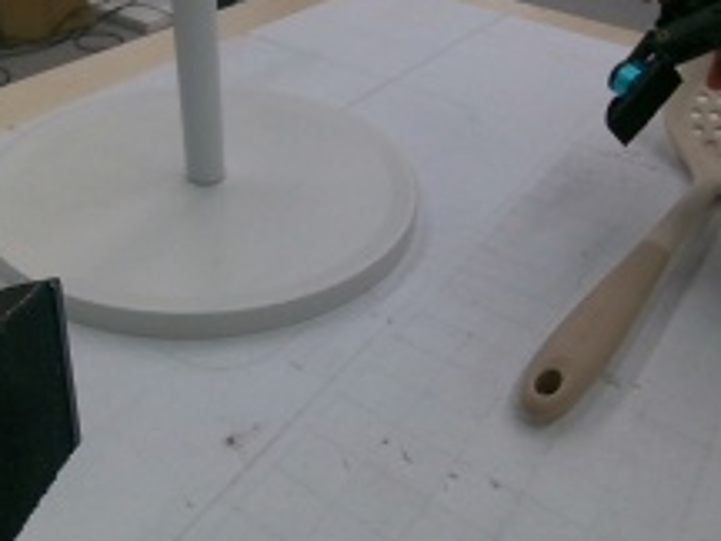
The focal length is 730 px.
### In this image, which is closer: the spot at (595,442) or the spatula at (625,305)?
spot at (595,442)

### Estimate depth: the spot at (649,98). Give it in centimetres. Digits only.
34.4

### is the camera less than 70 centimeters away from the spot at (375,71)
Yes.

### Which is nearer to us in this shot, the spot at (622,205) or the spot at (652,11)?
spot at (622,205)

